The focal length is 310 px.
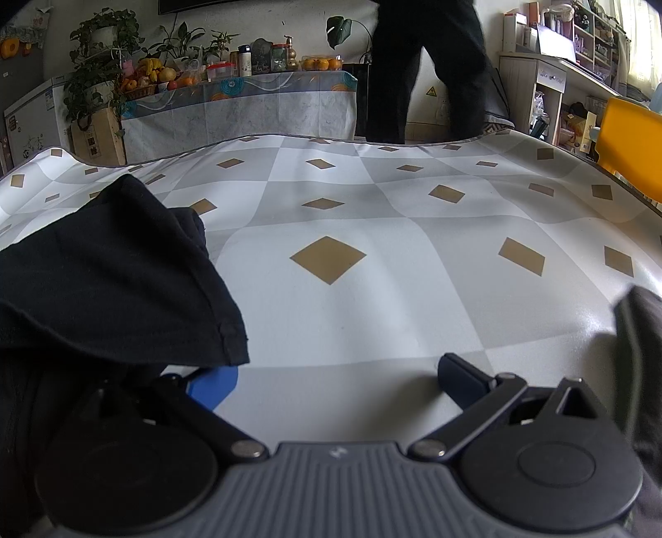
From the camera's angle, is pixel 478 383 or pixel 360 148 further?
pixel 360 148

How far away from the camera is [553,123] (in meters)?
1.381

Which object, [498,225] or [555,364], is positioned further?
[498,225]

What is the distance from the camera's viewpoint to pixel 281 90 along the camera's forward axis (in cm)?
125.4

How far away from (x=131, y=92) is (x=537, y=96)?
91.18 inches

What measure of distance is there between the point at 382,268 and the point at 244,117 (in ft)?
4.728

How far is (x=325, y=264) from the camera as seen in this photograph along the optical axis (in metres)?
0.224

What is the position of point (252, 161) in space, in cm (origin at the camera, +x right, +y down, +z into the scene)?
(-16.3, -23.0, 52.9)

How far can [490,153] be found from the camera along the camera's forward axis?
645 mm

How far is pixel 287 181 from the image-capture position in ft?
1.524

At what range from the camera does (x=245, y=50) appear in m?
1.260

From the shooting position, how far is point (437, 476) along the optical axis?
4.6 centimetres

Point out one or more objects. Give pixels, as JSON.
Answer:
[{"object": "striped cloth", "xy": [639, 331]}]

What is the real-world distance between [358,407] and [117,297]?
12.0 centimetres

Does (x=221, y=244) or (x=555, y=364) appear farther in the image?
(x=221, y=244)

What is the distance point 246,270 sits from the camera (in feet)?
0.717

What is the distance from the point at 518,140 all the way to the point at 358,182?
48.9 centimetres

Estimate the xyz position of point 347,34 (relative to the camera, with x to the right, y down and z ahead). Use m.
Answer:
(0.040, -1.246, 1.166)
